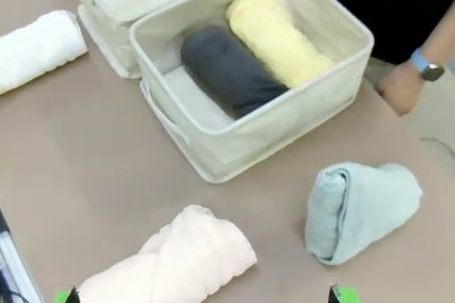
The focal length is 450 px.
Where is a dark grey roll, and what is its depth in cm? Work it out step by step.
Pixel: (216, 58)
Edge pixels: (208, 92), (249, 51)
Span in pixels = sqrt((249 - 208)**2 + (92 - 51)**2) = 58 px
True span ~ 8.6 cm
Distance = focal length * true span / span in pixels = 450 * 8.6 / 58 = 66.7 cm
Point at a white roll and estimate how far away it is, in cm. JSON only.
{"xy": [49, 42], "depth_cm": 66.6}
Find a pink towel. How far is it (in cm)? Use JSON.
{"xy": [133, 301], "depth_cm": 49.2}
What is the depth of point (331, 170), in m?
0.418
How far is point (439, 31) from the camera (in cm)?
62.7
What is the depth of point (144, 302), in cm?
49.3
